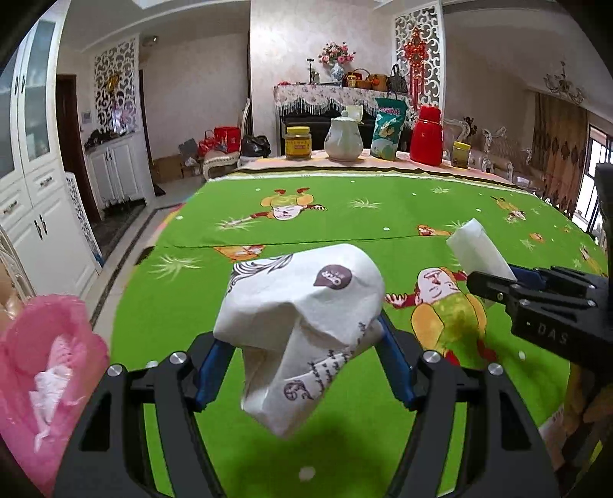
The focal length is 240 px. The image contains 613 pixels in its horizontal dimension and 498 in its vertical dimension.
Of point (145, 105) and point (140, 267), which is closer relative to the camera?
point (140, 267)

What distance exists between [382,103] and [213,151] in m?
2.452

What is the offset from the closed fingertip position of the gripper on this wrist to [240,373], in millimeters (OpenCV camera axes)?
(-51, 60, 32)

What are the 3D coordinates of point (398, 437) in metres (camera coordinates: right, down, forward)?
(0.063, 0.127, 0.115)

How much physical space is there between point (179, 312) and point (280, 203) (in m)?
0.281

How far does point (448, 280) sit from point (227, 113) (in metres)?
3.855

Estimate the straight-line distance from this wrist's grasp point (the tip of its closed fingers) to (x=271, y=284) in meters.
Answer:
0.049

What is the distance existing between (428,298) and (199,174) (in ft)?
13.026

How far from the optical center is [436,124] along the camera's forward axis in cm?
70.3

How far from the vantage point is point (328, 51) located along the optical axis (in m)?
1.899

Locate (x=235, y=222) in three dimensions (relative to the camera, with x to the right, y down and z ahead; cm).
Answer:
(-11.4, -4.9, 37.2)

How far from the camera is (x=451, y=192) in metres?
0.517

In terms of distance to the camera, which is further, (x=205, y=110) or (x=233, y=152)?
(x=205, y=110)

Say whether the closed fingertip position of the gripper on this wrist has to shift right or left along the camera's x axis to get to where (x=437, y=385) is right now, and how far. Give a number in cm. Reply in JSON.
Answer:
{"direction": "right", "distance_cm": 4.2}

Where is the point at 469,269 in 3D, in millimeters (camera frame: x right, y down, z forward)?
(132, 14, 158)

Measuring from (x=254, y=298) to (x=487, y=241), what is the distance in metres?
0.179

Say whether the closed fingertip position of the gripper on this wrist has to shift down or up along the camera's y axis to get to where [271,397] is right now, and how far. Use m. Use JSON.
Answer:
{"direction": "down", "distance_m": 0.019}

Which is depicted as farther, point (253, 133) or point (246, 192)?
point (253, 133)

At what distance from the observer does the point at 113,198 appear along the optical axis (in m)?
2.301

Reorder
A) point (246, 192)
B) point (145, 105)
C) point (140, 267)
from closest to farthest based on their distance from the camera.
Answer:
point (140, 267) < point (246, 192) < point (145, 105)

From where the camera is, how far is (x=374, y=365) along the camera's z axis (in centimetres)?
16.9

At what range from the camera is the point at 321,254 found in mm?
98

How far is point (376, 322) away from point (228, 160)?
2.732m

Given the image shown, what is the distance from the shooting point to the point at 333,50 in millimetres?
1876

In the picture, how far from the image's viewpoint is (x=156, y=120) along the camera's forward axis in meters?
2.888

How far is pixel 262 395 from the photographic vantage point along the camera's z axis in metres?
0.079

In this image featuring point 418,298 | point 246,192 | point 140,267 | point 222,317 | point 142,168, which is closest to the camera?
point 222,317
